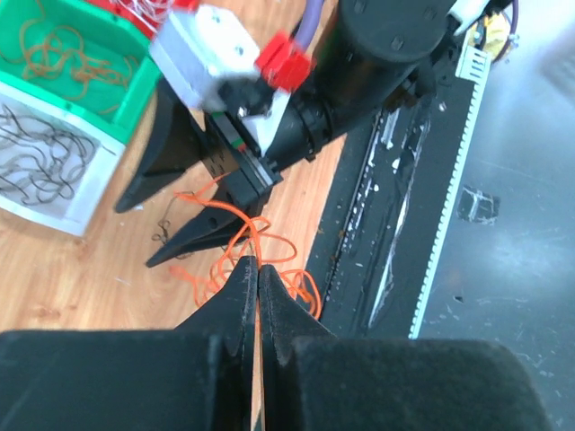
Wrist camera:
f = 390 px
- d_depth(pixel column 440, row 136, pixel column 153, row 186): 0.264 m
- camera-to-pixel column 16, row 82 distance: 0.392 m
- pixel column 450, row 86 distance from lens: 0.558 m
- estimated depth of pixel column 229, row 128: 0.217 m
